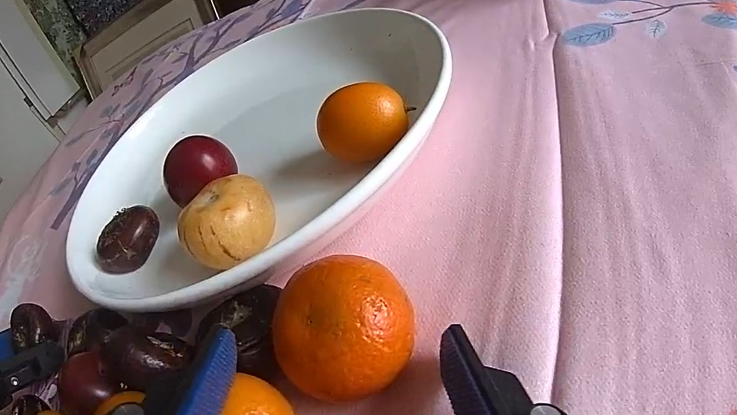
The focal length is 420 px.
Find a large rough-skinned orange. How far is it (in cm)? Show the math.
Position in the image: (342, 320)
Endpoints: (343, 255), (343, 401)
Size in the image = 401 - 255 = 146 px
Actual size ≈ 4.3 cm
Depth = focal length × actual size / size in the image = 420 × 4.3 / 146 = 12.4 cm
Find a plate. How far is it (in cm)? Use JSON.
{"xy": [259, 99], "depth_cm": 30.2}
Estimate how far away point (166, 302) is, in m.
0.146
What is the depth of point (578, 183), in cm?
14.5
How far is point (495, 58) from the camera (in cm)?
22.6
